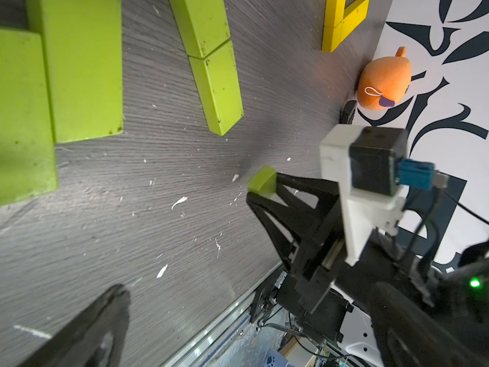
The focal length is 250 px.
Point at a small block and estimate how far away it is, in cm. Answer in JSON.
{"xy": [214, 70], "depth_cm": 16.7}
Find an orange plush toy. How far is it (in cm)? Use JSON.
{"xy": [385, 79], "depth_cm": 53.0}
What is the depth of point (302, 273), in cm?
20.4
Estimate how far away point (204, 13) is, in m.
0.15
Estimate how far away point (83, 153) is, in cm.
12.9
